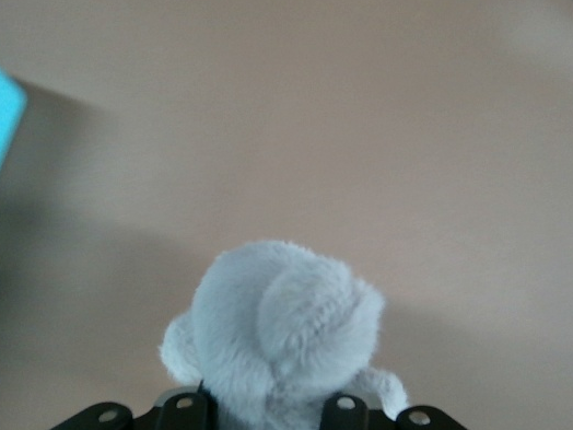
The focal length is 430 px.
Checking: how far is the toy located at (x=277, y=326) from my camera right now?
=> 123 mm
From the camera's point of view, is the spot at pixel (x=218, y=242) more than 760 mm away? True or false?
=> false
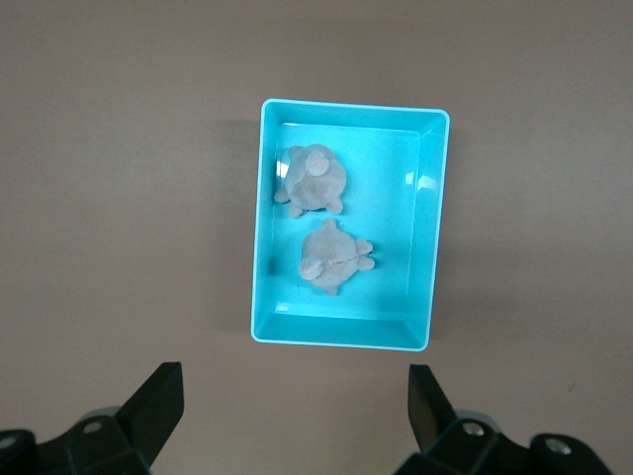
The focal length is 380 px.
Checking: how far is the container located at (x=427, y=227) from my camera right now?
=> 540 mm
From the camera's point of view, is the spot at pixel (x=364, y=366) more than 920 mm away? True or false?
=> false
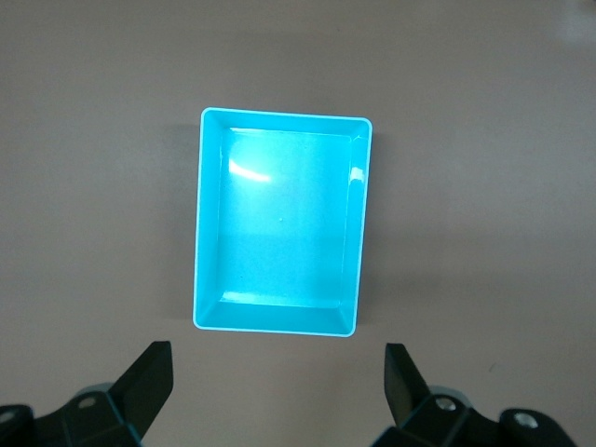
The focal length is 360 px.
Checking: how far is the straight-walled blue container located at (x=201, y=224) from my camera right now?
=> 535 mm
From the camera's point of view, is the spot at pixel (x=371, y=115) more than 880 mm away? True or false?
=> false
